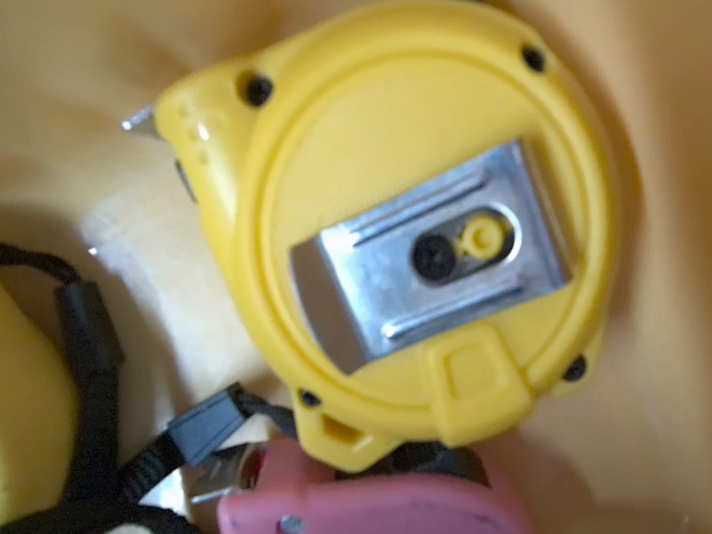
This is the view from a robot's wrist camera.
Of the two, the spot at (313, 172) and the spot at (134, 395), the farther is the spot at (134, 395).
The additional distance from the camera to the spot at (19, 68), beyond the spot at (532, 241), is 2.5 cm.
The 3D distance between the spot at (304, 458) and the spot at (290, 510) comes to 1.0 cm.
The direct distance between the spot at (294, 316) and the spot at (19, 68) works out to 6.6 cm.
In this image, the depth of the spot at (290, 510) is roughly 7.2 cm.
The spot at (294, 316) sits 7.0 cm from the camera.
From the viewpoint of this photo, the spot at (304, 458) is 8.1 cm away.
